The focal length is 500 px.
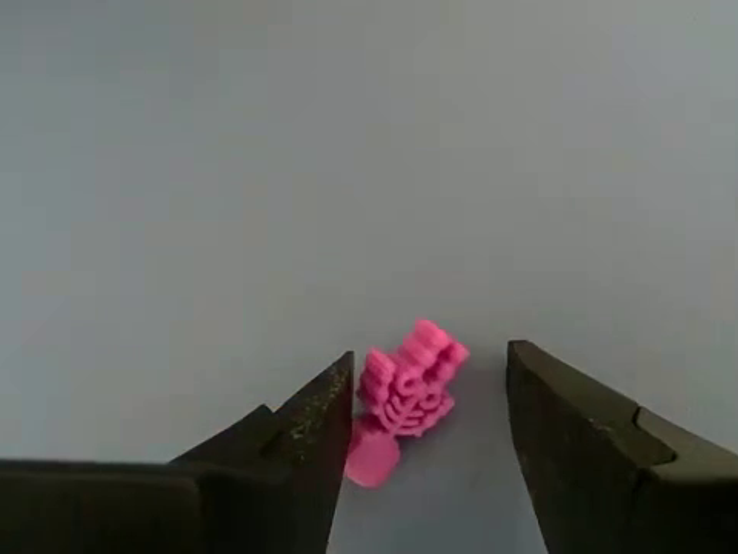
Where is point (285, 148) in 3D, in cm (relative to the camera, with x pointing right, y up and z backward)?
(-2.1, 3.2, -12.6)

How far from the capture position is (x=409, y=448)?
10.2 cm

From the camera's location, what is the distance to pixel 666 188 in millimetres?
113

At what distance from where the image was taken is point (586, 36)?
0.416ft

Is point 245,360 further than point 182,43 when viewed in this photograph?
No

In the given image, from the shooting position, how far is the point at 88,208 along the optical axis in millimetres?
127

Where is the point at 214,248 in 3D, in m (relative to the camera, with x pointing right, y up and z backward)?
(-0.037, 0.007, -0.120)

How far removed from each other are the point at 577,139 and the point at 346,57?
63mm

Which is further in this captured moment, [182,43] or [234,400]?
[182,43]

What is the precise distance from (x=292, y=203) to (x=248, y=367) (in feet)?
0.131

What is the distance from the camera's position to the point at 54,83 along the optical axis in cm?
13.9

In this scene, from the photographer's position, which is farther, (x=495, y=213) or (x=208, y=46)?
(x=208, y=46)

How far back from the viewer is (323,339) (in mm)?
111

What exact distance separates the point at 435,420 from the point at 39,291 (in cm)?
10.0

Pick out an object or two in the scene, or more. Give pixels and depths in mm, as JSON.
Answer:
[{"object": "small pink trinket", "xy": [408, 399], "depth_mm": 94}]

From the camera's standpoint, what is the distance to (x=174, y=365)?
0.113 m

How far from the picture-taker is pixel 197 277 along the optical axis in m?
0.118

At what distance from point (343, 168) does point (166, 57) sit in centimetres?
6.2
